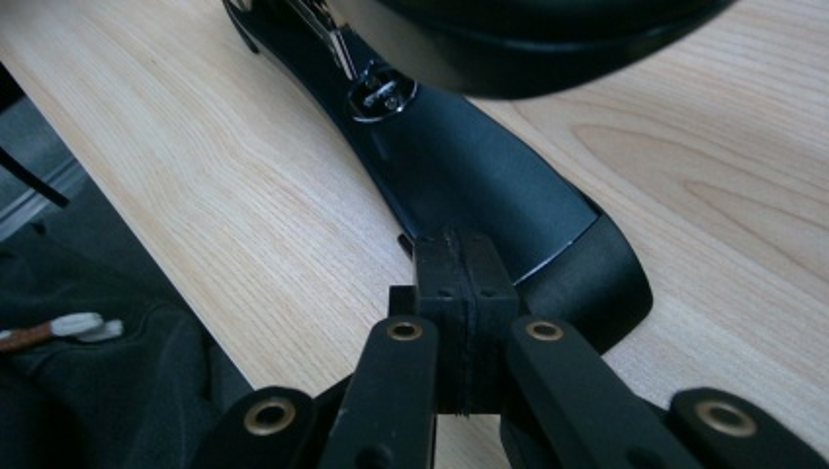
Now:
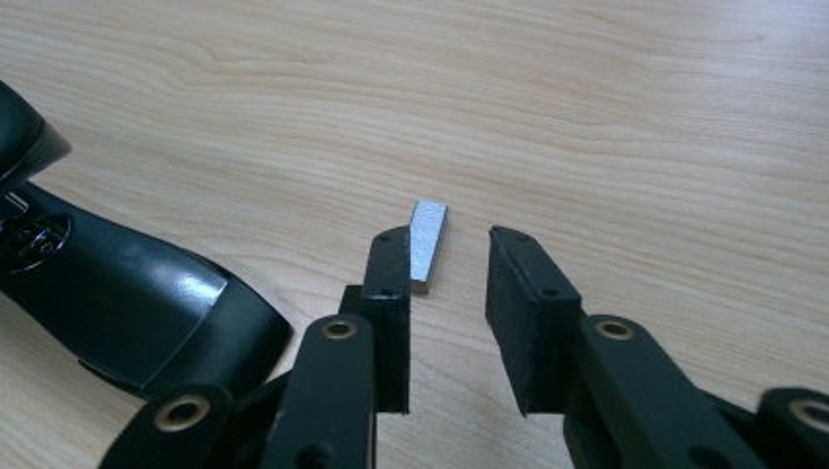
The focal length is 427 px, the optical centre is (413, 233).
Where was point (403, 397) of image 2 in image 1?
on the gripper
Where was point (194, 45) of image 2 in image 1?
out of view
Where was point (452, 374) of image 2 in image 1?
out of view
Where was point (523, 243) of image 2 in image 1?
on the gripper
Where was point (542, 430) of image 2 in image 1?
out of view
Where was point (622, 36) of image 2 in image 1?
out of view
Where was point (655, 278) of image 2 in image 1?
out of view
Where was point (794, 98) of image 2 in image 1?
out of view
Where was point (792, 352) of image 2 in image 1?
out of view
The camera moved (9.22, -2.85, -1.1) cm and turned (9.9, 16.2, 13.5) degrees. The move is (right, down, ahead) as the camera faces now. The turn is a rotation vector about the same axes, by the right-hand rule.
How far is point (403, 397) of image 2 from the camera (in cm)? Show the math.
Same point in image 1: it moves with the camera, so can't triangulate
Estimated depth ≈ 8.2 cm
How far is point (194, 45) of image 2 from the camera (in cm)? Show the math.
Same point in image 1: out of view, so can't triangulate
Estimated depth ≈ 26.2 cm
